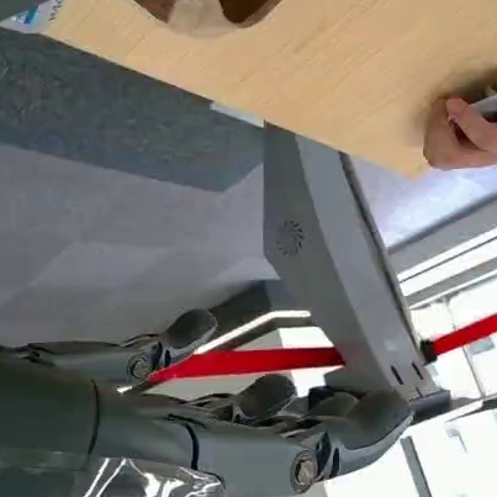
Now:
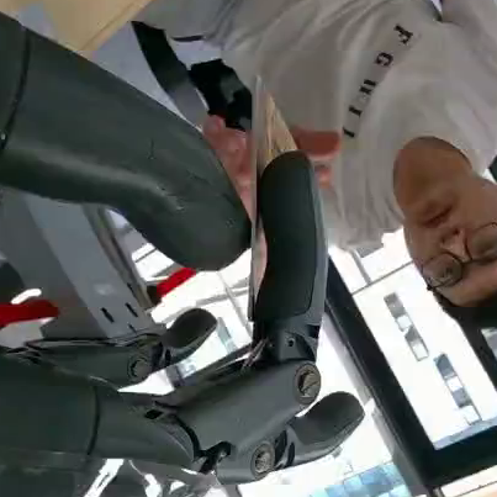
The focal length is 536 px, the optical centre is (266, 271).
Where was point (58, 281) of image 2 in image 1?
[350, 332]
